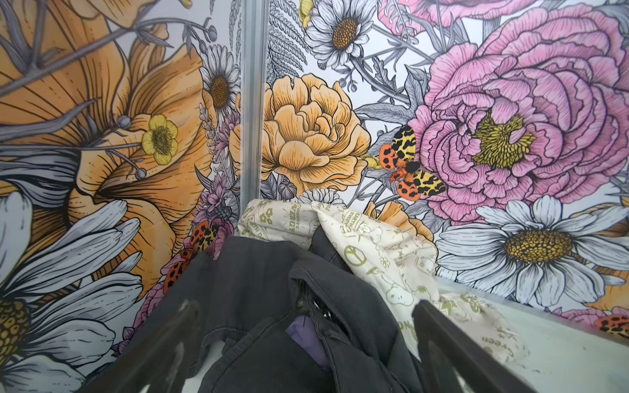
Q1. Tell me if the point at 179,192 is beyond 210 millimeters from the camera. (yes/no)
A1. yes

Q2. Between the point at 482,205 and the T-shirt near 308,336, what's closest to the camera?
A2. the T-shirt near 308,336

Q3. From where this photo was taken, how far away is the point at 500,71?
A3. approximately 364 millimeters

